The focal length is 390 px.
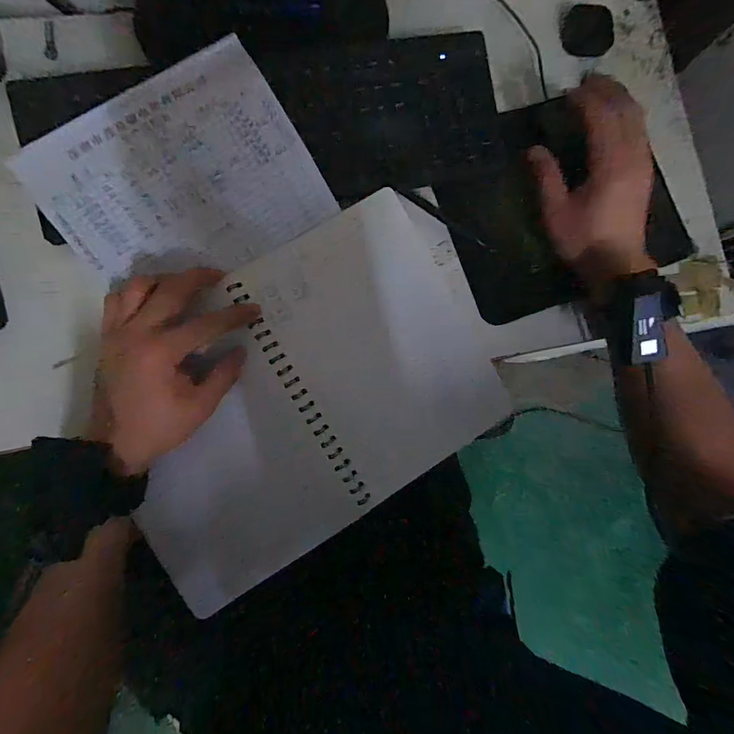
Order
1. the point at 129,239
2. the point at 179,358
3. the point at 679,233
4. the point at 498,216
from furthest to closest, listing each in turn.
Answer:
the point at 679,233, the point at 498,216, the point at 129,239, the point at 179,358

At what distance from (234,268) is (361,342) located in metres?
0.133

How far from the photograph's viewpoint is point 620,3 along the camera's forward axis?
444 millimetres

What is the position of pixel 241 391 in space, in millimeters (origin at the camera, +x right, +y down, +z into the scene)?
(-112, 22, 348)

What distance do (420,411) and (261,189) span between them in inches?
9.87

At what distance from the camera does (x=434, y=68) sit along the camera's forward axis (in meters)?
0.377

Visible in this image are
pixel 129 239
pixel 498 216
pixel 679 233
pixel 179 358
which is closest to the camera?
pixel 179 358

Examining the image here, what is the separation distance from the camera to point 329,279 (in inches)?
14.50

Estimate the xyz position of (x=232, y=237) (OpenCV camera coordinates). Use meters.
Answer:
(-0.121, -0.116, 0.352)

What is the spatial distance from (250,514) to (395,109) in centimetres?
40.3

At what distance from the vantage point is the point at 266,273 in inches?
14.10

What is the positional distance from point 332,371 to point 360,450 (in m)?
0.078

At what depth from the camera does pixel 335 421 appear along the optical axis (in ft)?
1.181

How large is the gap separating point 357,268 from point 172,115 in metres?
0.200

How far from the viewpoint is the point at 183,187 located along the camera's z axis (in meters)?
0.339

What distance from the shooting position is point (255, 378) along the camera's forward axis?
1.138ft

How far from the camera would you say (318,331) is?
365 millimetres

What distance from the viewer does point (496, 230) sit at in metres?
0.388

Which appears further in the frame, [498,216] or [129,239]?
[498,216]

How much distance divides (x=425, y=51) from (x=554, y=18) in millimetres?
185

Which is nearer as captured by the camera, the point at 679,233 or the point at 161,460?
the point at 161,460

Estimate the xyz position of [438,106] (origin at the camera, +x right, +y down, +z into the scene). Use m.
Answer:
(0.068, -0.249, 0.375)

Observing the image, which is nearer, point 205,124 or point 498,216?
point 205,124
